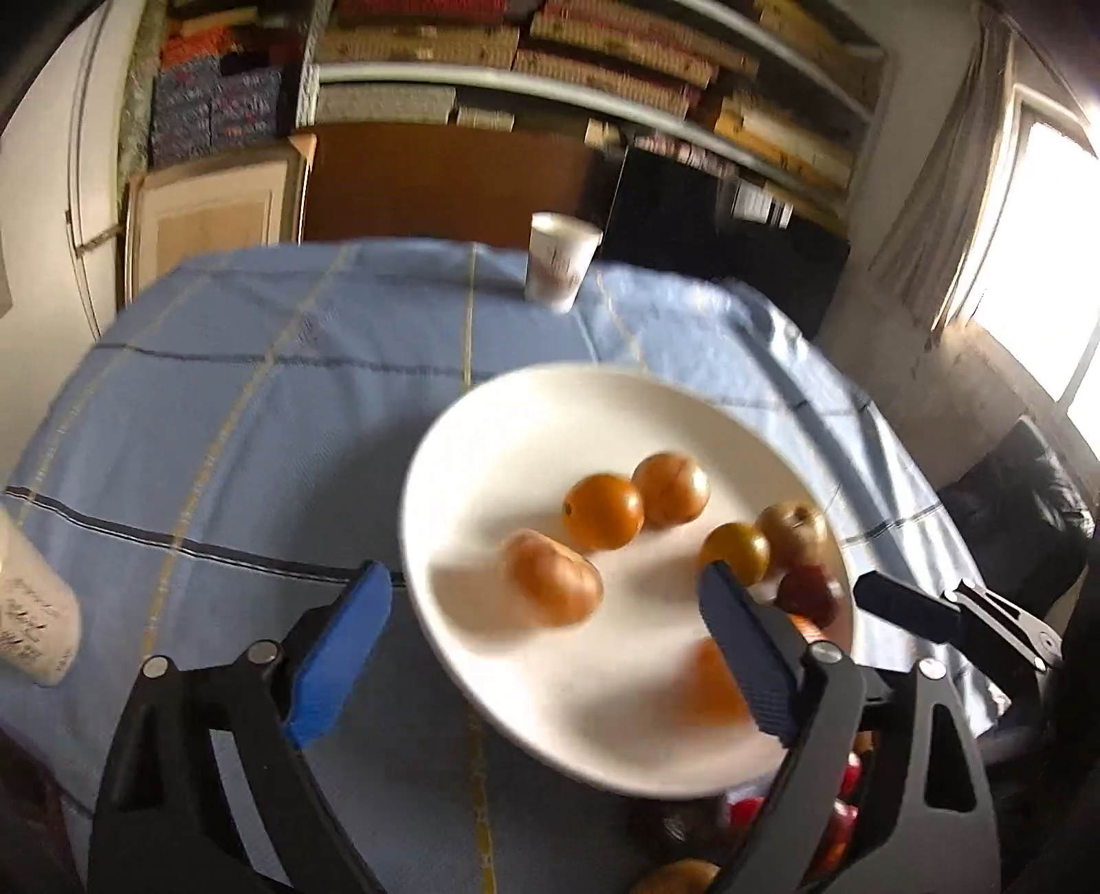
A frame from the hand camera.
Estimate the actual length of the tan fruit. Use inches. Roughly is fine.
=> About 2 in
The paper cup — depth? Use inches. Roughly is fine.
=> About 15 in
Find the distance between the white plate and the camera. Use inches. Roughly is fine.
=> About 9 in
